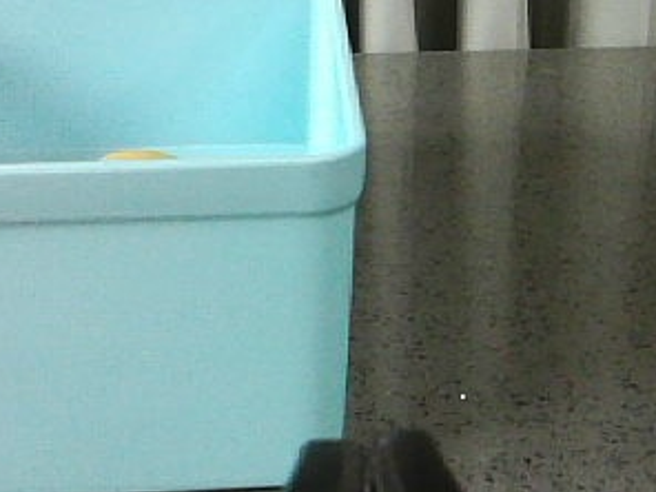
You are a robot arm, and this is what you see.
Camera-to-spot at (171, 264) range? Use millimetres. No need to be exact. Don't use digits.
Answer: two hundred seventy-four millimetres
In this picture, how far from the camera is the spot at (530, 306)? Use millimetres. No need to be exact. Don't use digits.
Answer: four hundred fourteen millimetres
Range to the spot at (131, 293)? Use millimetres. No need to be exact. Don't use digits.
Answer: two hundred seventy-eight millimetres
What is the Euclidean distance between the spot at (408, 369) and the spot at (171, 264)? Use millimetres. No need to be exact. Don't use digits.
Answer: one hundred twenty-nine millimetres
Compute the norm of the vector from the spot at (131, 293) to the spot at (54, 253). Use millimetres. No need to be exact. Don't use digits.
Answer: twenty-one millimetres
What's the camera depth reading for the spot at (408, 369)? Use millimetres. No need to be exact. Don't use digits.
Answer: three hundred seventy-seven millimetres
Need to know if the spot at (557, 335) is further from the camera than the spot at (453, 462). Reply YES or NO.
Answer: YES
